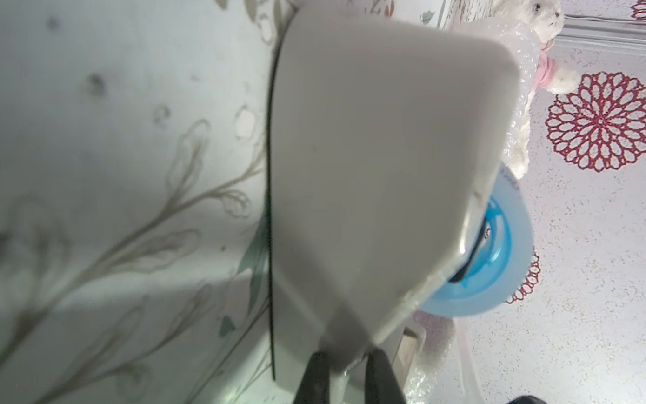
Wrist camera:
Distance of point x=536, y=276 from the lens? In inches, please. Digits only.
27.8

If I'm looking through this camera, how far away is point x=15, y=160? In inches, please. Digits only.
1.5

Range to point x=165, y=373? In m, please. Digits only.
0.069

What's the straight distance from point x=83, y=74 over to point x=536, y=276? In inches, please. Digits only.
34.4

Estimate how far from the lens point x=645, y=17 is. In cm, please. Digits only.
56.1

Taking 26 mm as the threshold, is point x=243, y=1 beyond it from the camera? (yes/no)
yes

